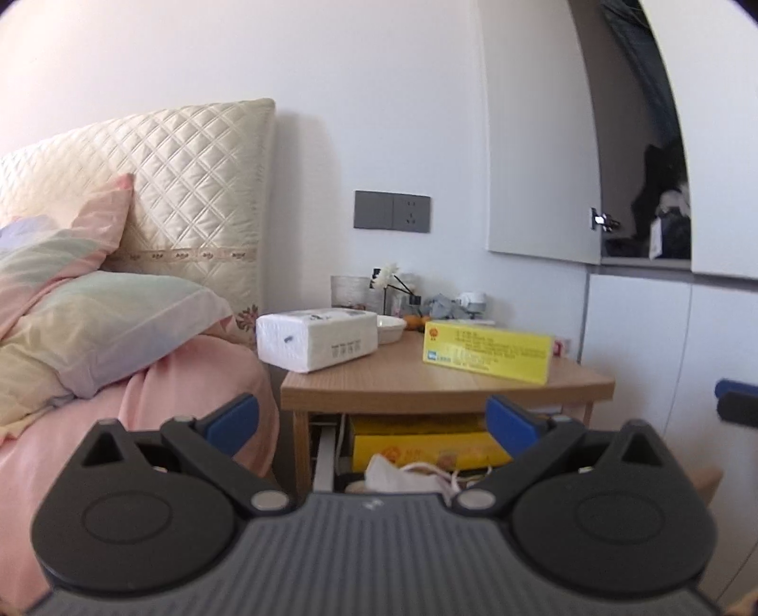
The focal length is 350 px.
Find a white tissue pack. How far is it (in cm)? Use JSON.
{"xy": [301, 340], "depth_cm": 37.2}
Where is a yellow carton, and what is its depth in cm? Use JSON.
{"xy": [459, 345], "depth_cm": 42.3}
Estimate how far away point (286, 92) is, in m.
0.698
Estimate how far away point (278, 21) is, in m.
0.655
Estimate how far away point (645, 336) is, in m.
0.622
